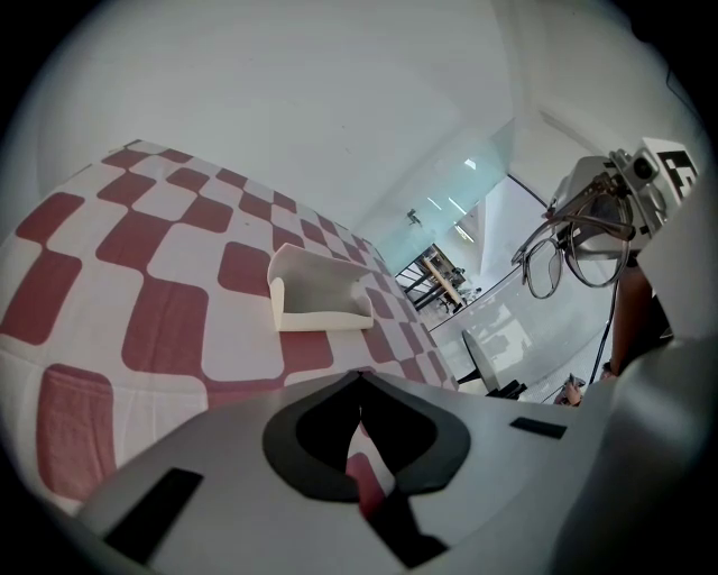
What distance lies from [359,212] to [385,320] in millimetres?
1153

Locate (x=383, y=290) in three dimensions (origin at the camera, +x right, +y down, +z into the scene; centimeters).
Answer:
(6.9, 0.6, 45.5)

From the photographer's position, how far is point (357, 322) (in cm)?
25.8

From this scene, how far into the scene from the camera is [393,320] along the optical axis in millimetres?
381

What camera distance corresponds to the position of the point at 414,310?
0.536 m

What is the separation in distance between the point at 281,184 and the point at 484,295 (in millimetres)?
2171

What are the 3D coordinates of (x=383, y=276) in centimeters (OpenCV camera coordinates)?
(8.1, -3.5, 52.7)

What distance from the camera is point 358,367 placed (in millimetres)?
215

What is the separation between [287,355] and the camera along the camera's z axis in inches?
6.27

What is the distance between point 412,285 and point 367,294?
9.578ft

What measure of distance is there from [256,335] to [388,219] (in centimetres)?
147.0

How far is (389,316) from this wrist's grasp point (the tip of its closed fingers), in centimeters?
28.3

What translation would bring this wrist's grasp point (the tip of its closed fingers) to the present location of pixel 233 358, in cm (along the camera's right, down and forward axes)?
(-11.3, 0.7, 1.0)

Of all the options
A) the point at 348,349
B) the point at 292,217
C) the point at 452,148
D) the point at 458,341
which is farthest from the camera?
the point at 458,341

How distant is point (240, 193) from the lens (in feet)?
0.893

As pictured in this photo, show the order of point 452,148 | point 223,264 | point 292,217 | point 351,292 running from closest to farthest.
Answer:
point 223,264 → point 351,292 → point 292,217 → point 452,148

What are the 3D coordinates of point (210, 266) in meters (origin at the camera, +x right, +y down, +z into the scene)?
(-0.162, -0.024, 0.152)

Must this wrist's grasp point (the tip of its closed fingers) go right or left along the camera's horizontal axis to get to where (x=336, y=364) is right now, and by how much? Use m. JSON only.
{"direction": "left", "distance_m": 0.034}

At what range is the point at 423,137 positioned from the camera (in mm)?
909

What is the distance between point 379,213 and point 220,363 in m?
1.451

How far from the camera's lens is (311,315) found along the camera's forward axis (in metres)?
0.192

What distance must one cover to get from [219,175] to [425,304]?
3.113m

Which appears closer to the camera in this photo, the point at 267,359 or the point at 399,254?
the point at 267,359

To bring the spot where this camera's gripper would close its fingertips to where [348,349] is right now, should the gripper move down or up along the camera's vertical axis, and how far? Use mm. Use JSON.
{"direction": "down", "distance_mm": 31}

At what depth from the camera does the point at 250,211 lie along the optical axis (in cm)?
26.3

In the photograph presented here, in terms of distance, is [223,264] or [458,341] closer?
[223,264]

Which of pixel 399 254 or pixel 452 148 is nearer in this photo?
pixel 452 148
